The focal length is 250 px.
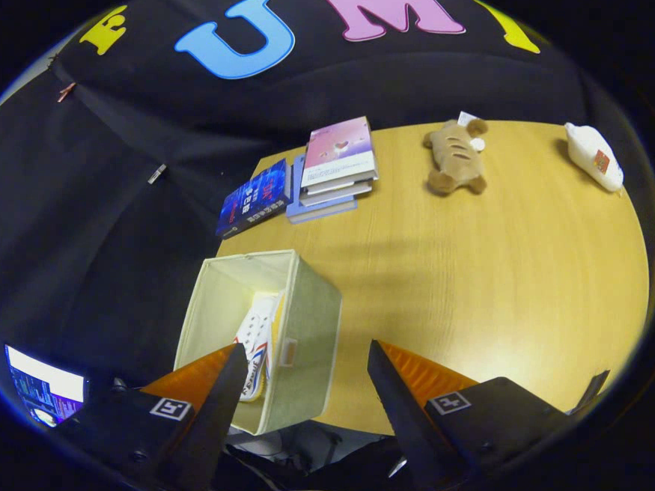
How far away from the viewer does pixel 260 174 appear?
0.68 meters

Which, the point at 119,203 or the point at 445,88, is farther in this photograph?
the point at 119,203

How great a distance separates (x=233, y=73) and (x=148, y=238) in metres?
0.80

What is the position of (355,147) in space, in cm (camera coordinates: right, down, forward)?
(6.5, -24.5, 49.4)

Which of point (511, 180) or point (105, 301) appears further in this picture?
point (105, 301)

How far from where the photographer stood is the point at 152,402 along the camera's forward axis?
5.5 centimetres

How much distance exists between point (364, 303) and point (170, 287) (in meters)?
0.87

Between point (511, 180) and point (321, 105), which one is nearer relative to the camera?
point (511, 180)

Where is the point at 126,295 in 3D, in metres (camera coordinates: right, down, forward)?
(-0.777, 0.220, 0.700)

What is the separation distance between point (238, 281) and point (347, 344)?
241mm

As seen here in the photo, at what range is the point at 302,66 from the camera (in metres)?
0.52

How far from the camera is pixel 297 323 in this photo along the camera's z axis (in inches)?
11.18

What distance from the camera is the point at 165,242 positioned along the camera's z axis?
89.7cm

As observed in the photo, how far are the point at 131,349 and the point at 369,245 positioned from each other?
0.98 meters

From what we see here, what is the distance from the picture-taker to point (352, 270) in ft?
1.48

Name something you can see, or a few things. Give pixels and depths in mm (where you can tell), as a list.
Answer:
- wooden table [496, 272]: 325 mm
- lit screen [44, 391]
- brown plush toy [455, 159]: 400 mm
- dark blue book [257, 197]: 610 mm
- white bottle [593, 156]
- pale fabric storage box [309, 324]: 311 mm

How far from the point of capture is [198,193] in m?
1.04

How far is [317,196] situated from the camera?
1.694 ft
